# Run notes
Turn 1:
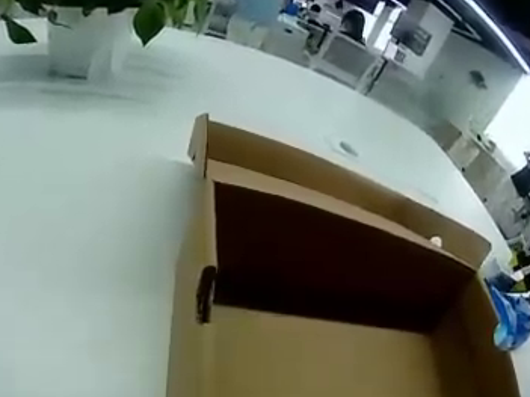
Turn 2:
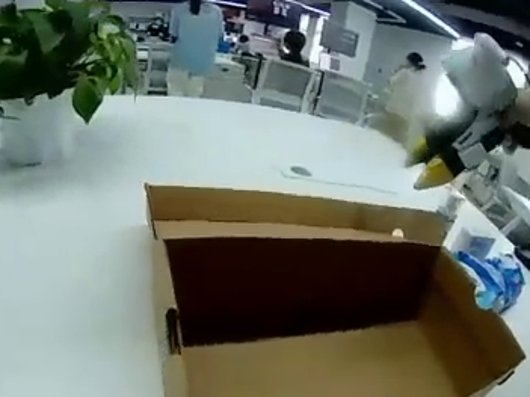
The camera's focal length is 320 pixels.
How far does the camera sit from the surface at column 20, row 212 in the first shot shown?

approximately 210 millimetres

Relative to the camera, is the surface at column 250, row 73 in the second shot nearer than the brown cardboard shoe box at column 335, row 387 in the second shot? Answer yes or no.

no

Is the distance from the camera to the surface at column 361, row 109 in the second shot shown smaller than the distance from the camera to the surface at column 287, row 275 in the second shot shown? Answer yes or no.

no

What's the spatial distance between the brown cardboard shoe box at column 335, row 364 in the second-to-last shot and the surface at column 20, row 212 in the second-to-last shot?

approximately 289 millimetres

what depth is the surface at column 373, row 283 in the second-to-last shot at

approximately 250 millimetres

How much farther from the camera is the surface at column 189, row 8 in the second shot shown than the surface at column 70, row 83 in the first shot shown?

1850 millimetres

